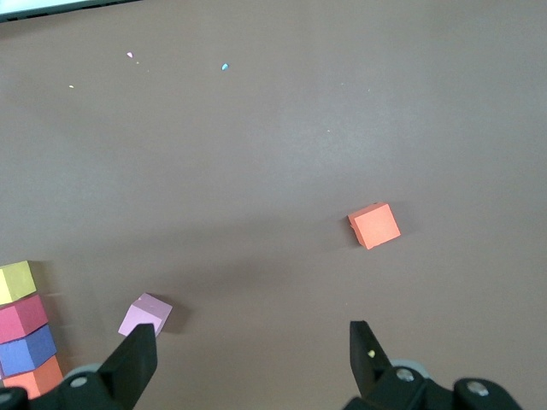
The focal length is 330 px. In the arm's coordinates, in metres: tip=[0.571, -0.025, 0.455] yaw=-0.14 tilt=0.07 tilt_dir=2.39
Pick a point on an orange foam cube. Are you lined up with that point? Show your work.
Orange foam cube: pixel (374, 226)
Spot straight below the gripper: (281, 219)
Error right in the image ~ 0.159 m
Error up in the image ~ -0.008 m
Image right, in the arm's axes = (cos(yaw), sin(yaw)) = (cos(-0.14), sin(-0.14)) = (0.990, -0.140)
Image up, in the arm's axes = (-sin(yaw), cos(yaw)) = (0.140, 0.990)
Move = error right * image right + error up * image up = 0.159 * (0.990, -0.140) + (-0.008) * (0.140, 0.990) = (0.156, -0.030) m
New position = tip + move = (0.571, -0.025) + (0.156, -0.030) = (0.727, -0.055) m
Distance to move = sqrt(0.156**2 + (-0.030)**2) = 0.159 m
Lined up (within 0.02 m)? 0.159 >= 0.02, so no
